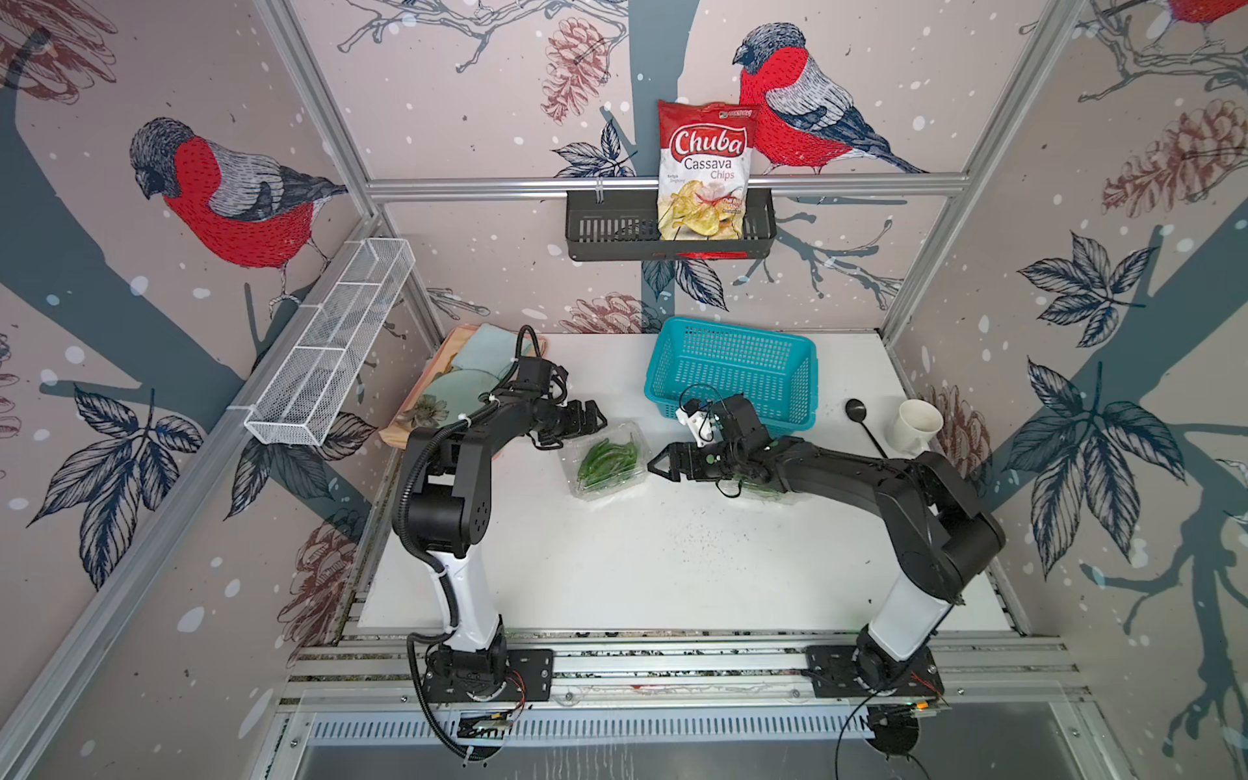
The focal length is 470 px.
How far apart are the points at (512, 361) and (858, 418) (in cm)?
75.8
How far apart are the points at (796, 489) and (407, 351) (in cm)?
94.4
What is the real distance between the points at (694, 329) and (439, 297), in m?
0.634
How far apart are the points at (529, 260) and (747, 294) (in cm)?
54.2
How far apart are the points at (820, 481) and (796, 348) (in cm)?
52.9
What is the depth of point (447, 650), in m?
0.635
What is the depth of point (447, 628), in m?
0.594
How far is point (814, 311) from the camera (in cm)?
123.0
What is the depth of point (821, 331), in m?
1.274
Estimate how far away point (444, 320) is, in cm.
122.5
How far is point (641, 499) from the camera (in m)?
0.940
